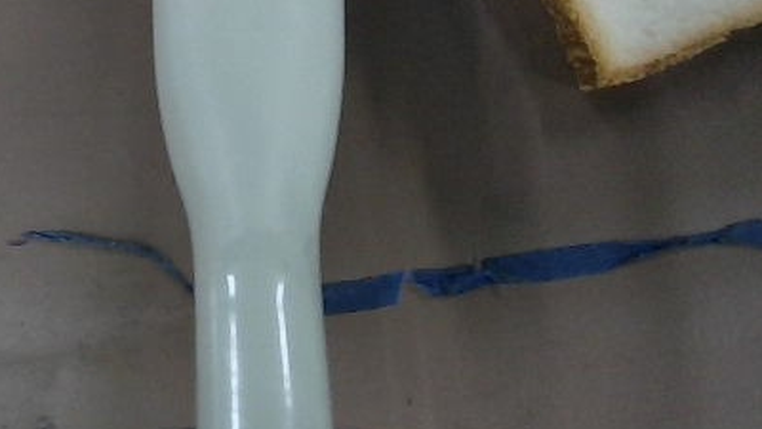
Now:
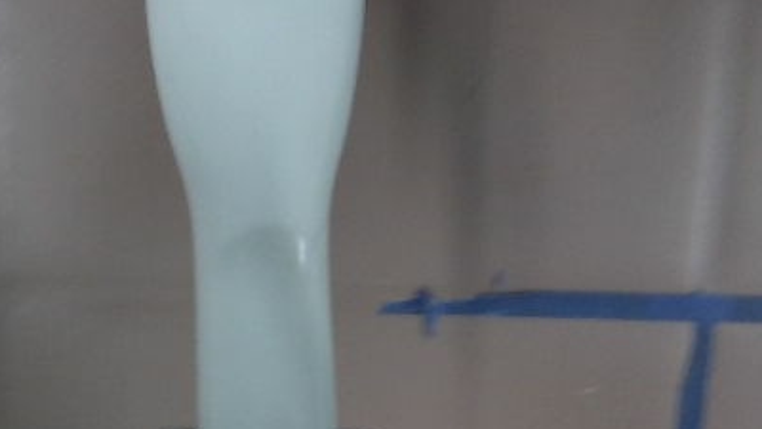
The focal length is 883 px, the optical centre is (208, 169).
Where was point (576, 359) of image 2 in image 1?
out of view
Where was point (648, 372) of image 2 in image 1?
out of view
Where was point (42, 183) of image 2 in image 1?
out of view
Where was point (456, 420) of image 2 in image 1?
out of view
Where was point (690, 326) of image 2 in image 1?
out of view
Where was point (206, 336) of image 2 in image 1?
moved
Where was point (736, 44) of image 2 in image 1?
out of view
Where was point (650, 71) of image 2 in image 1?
out of view
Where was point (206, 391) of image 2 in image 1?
moved
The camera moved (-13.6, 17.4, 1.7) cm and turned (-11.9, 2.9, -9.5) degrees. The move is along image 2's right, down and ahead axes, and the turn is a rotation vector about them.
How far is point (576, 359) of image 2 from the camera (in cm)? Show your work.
Same point in image 1: out of view, so can't triangulate
Estimated depth ≈ 31.1 cm
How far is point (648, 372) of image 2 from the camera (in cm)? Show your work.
Same point in image 1: out of view, so can't triangulate
Estimated depth ≈ 31.2 cm
